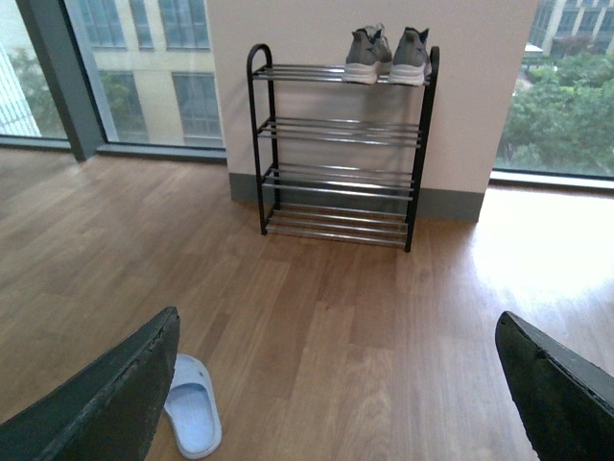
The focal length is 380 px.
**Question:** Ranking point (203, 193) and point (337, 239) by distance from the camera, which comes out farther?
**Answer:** point (203, 193)

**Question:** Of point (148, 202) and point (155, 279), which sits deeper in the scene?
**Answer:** point (148, 202)

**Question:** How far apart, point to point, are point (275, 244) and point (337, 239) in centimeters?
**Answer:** 18.0

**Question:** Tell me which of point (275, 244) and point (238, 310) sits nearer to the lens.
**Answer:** point (238, 310)

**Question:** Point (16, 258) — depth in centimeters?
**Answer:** 104.2

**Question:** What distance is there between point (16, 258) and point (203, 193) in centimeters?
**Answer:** 58.6

